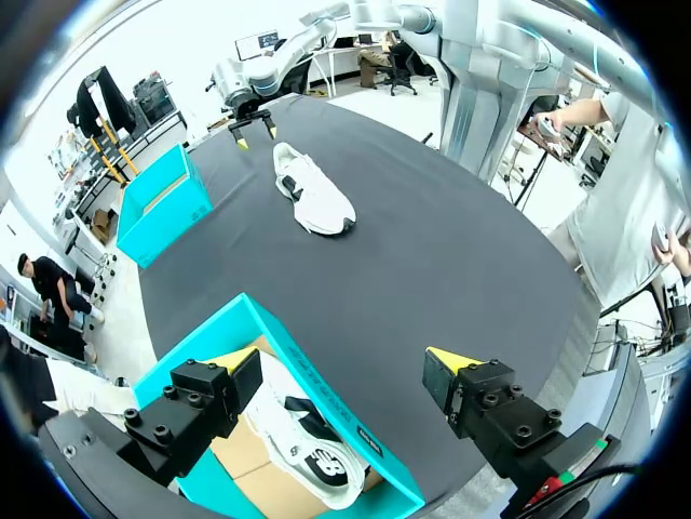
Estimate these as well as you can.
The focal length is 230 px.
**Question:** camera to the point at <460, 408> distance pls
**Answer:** It's 2.7 in away.

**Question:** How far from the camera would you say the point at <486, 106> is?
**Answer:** About 22.6 in.

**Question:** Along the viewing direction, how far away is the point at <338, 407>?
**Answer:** It's about 10.7 in away.

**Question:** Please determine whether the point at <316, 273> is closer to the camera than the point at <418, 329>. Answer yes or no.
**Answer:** no

